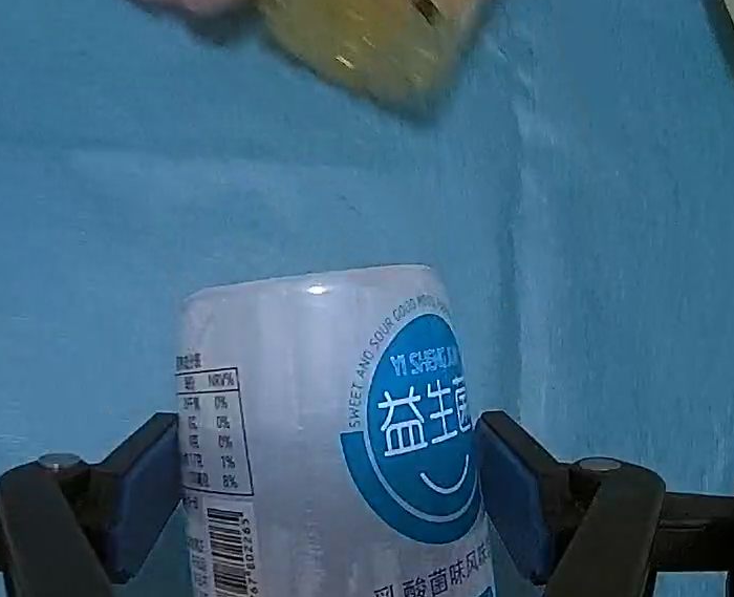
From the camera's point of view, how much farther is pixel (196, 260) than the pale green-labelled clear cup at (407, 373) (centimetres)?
not in view
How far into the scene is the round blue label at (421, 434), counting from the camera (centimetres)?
approx. 13.2 cm
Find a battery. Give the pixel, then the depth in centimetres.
not in the image
